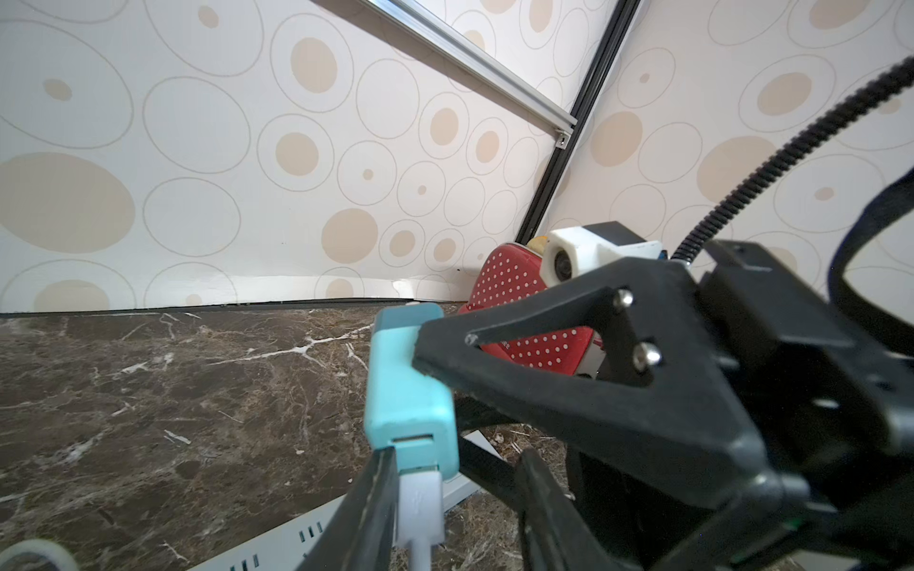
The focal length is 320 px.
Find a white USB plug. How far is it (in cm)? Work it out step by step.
Location: (420, 508)
Opposite edges: (397, 521), (443, 520)
Apparent size = sqrt((443 - 397)^2 + (521 - 520)^2) = 46 px
Real size: about 1.3 cm
Distance = focal length * real size / apparent size = 320 * 1.3 / 46 = 9.0 cm
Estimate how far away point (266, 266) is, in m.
0.522
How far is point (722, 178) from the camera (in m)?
0.547
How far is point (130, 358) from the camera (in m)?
0.334
